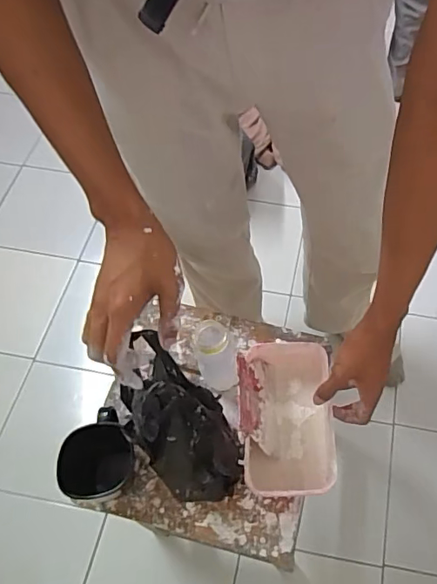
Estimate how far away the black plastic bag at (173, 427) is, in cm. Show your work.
Endpoints: (130, 337), (232, 493)
True span ≈ 21.1 cm
Span in pixels = √((232 - 130)² + (493 - 337)²) = 186 px
Focal length ≈ 490 px
Depth = focal length × true span / span in pixels = 490 × 21.1 / 186 = 55.6 cm
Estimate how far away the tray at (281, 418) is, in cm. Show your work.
Endpoints: (279, 342), (292, 496)
True span ≈ 19.7 cm
Span in pixels = √((292 - 279)² + (496 - 342)²) = 155 px
Depth = focal length × true span / span in pixels = 490 × 19.7 / 155 = 62.3 cm
